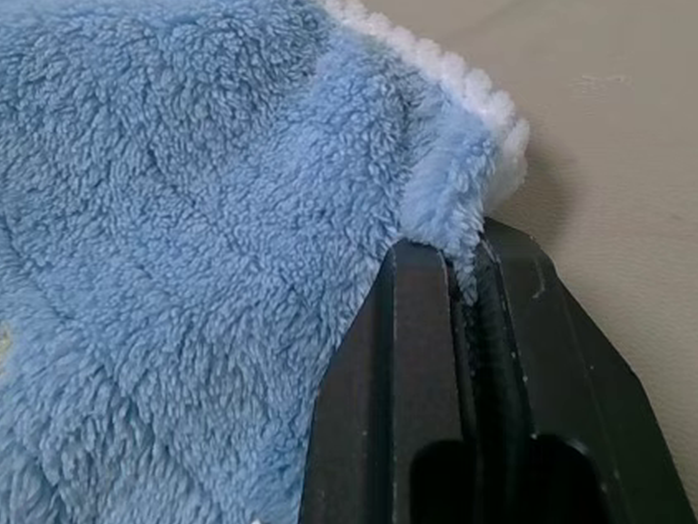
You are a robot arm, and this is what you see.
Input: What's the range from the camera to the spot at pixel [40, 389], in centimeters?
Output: 8.9cm.
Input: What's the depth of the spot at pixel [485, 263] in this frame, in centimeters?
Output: 7.8cm.
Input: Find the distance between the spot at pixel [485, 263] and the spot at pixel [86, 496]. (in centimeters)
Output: 5.7cm.
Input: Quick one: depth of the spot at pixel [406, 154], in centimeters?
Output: 9.7cm.
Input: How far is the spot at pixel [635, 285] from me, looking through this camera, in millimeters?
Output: 99mm.
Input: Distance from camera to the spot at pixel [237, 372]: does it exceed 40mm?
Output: Yes.
